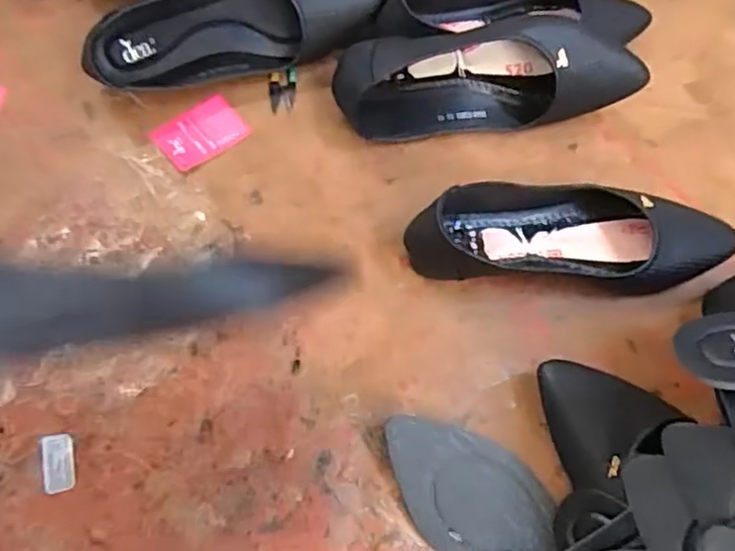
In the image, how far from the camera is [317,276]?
16.59 inches

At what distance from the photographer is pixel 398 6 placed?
55.4 centimetres

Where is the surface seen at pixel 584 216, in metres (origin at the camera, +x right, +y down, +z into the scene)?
(0.185, -0.050, 0.549)

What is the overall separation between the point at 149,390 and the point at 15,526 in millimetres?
122

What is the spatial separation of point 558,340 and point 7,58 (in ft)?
1.809

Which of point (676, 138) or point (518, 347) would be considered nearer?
point (518, 347)

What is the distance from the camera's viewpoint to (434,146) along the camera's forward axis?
57.9 centimetres

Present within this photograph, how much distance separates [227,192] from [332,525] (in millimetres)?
283

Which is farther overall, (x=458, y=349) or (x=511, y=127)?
(x=511, y=127)

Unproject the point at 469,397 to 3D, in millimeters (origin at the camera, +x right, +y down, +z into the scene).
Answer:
(77, 92, 485)

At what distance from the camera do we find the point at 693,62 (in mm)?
631

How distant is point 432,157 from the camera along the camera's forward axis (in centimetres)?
57.6

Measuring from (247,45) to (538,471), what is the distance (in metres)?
0.445

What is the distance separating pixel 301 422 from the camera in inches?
18.76

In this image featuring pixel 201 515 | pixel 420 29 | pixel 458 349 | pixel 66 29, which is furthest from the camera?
pixel 66 29

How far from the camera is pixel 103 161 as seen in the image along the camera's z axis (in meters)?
0.559

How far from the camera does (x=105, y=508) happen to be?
44.7 centimetres

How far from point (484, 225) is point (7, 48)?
46.9 centimetres

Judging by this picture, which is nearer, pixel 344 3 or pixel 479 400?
pixel 479 400

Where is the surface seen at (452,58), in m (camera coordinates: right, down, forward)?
(0.075, -0.192, 0.570)

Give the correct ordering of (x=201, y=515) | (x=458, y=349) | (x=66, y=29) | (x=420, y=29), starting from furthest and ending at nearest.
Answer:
(x=66, y=29), (x=420, y=29), (x=458, y=349), (x=201, y=515)

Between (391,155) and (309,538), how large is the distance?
1.058 ft

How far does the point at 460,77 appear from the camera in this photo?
0.581 metres
